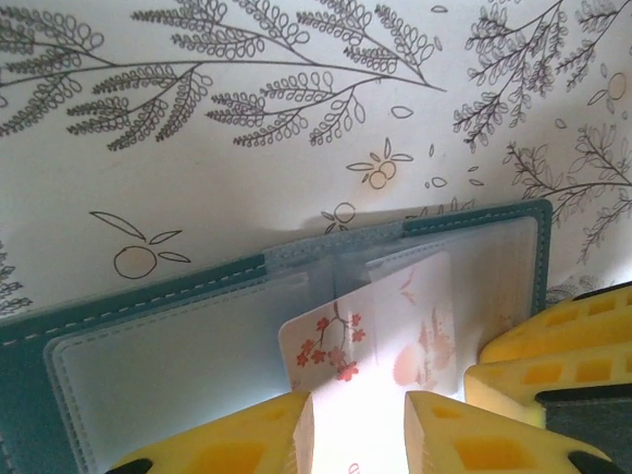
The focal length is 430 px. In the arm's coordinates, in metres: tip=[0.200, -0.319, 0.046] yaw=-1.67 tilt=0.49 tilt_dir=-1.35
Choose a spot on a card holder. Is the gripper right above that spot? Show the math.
Card holder: at (110, 374)
Spot straight below the gripper: (331, 375)
Offset right in the picture: about -0.048 m
Offset up in the picture: about 0.008 m
Picture right, in the arm's axes = (cos(yaw), sin(yaw)) = (cos(-1.67), sin(-1.67)) = (-0.099, -0.995)
Picture up, in the arm's axes = (-sin(yaw), cos(yaw)) = (0.995, -0.099)
Move = offset right * picture right + offset up * picture up = -0.048 * (-0.099, -0.995) + 0.008 * (0.995, -0.099) = (0.013, 0.047) m
Target = tip + move = (0.200, -0.319) + (0.013, 0.047) = (0.213, -0.272) m
Length of the move = sqrt(0.013^2 + 0.047^2) = 0.049 m
Lined up (within 0.02 m)? 0.049 >= 0.02, so no
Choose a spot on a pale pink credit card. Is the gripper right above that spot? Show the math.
Pale pink credit card: at (378, 343)
Spot straight below the gripper: (331, 375)
Offset right in the picture: about 0.016 m
Offset up in the picture: about 0.004 m
Picture right, in the arm's axes = (cos(yaw), sin(yaw)) = (cos(-1.67), sin(-1.67)) = (-0.099, -0.995)
Picture up, in the arm's axes = (-sin(yaw), cos(yaw)) = (0.995, -0.099)
Move = offset right * picture right + offset up * picture up = 0.016 * (-0.099, -0.995) + 0.004 * (0.995, -0.099) = (0.002, -0.016) m
Target = tip + move = (0.200, -0.319) + (0.002, -0.016) = (0.202, -0.335) m
Length of the move = sqrt(0.002^2 + (-0.016)^2) = 0.016 m
Lined up (within 0.02 m)? 0.016 < 0.02, so yes
